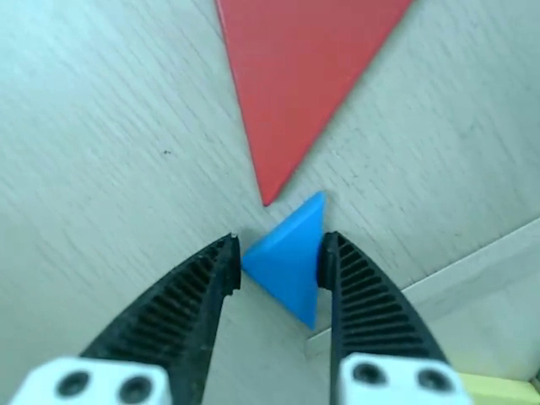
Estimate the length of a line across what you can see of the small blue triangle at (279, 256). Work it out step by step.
True span ≈ 2.3 cm
Opposite edges: (243, 254), (317, 260)
Apparent span = √((317 − 243)² + (260 − 254)²) = 74 px
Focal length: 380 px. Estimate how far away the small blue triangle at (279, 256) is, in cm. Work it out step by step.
Distance from the camera = focal length × true span / apparent span = 380 × 2.3 / 74 = 11.8 cm
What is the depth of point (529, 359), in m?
0.138
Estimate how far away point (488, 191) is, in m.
0.117
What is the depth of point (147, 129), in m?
0.112
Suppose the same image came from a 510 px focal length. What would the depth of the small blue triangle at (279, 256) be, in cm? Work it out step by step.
Distance from the camera = focal length × true span / apparent span = 510 × 2.3 / 74 = 15.9 cm
